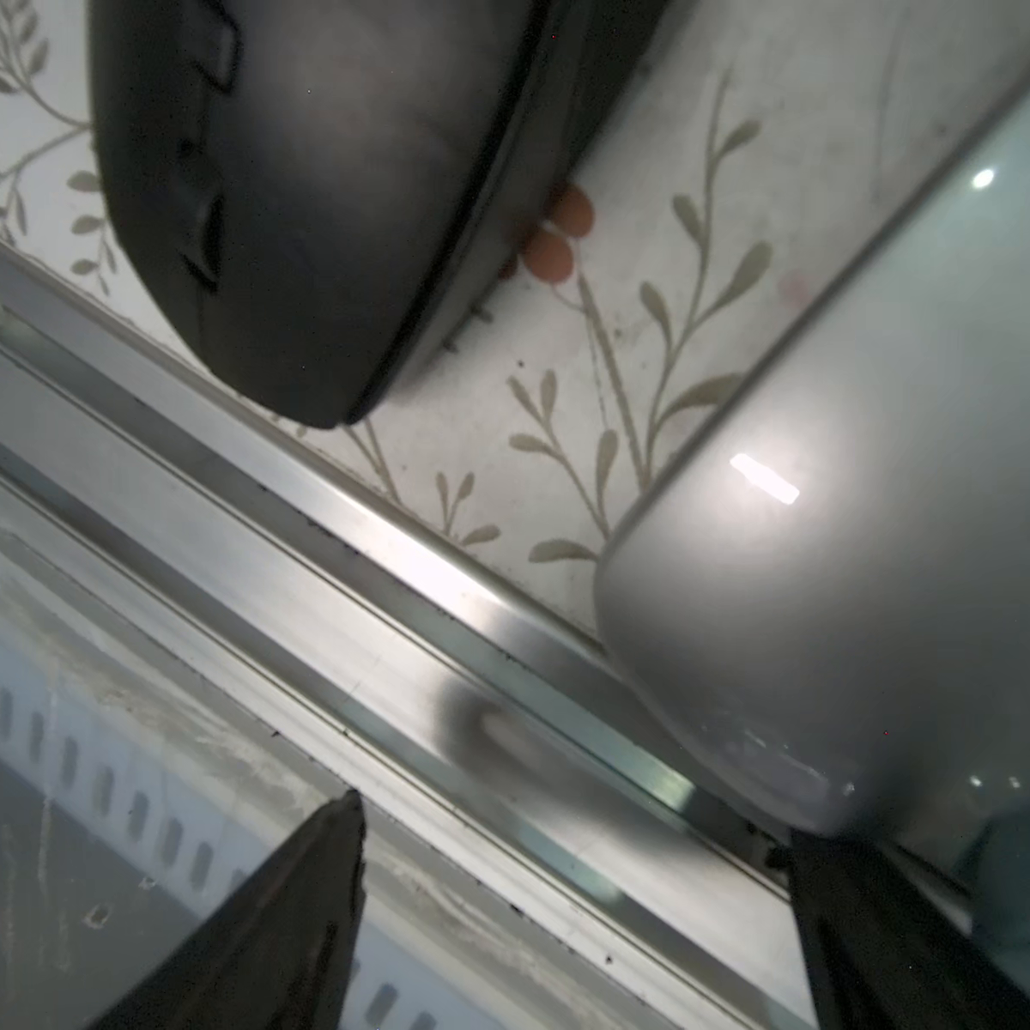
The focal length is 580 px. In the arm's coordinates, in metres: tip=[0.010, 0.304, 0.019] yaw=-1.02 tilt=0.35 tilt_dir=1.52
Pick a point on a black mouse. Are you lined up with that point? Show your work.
Black mouse: at (336, 152)
Going straight down, the gripper lands at: (604, 785)
Offset right in the picture ≈ -0.024 m
Offset up in the picture ≈ 0.091 m
Picture right, in the arm's axes = (cos(yaw), sin(yaw)) = (cos(-1.02), sin(-1.02)) = (0.523, -0.852)
Picture up, in the arm's axes = (-sin(yaw), cos(yaw)) = (0.852, 0.523)
Move = offset right · picture right + offset up · picture up = -0.024 · (0.523, -0.852) + 0.091 · (0.852, 0.523) = (0.065, 0.068) m
Target = tip + move = (0.010, 0.304) + (0.065, 0.068) = (0.075, 0.372) m
Distance to move = √(0.065² + 0.068²) = 0.094 m
Lined up (within 0.02 m)? 0.094 ≥ 0.02, so no
